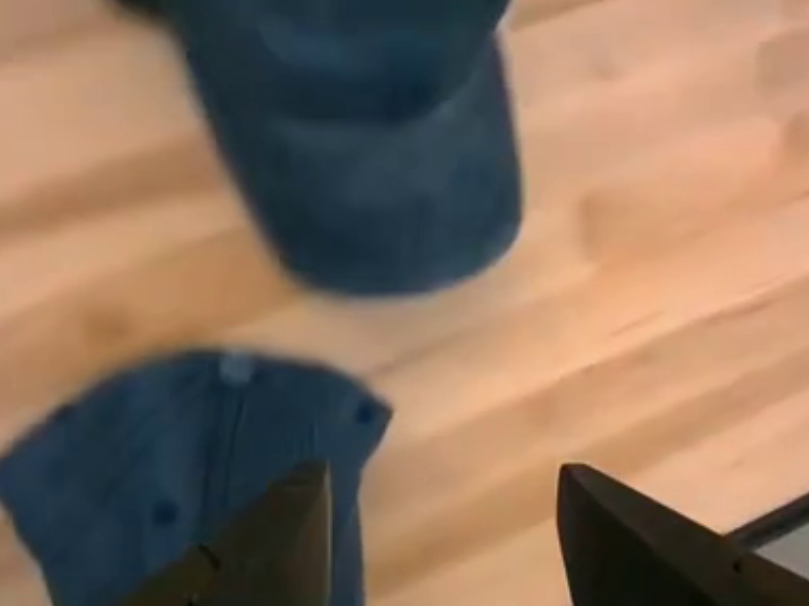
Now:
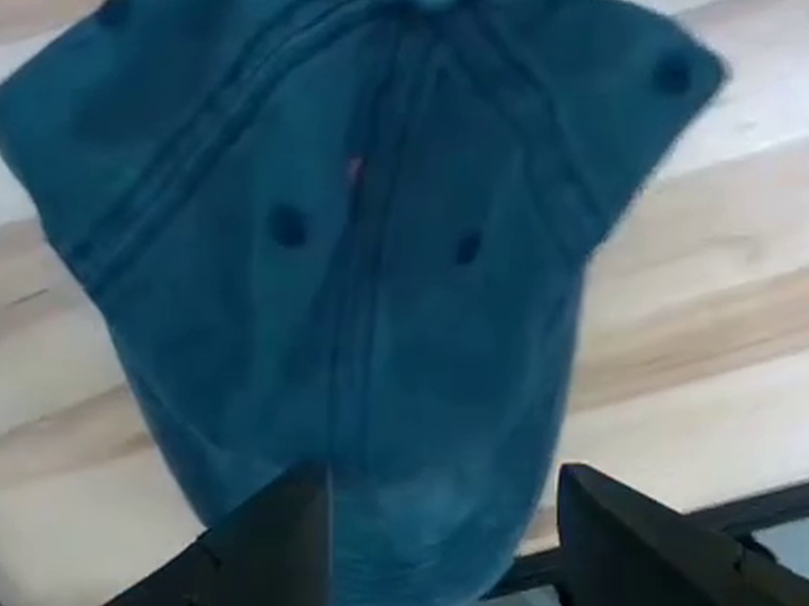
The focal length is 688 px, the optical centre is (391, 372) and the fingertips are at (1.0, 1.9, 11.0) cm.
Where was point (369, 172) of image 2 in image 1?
[212, 475]
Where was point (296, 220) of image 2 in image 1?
[169, 509]
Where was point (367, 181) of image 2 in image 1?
[211, 480]
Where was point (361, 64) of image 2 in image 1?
[200, 422]
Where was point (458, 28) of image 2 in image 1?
[254, 392]
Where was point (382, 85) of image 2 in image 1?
[213, 430]
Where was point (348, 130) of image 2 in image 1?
[195, 455]
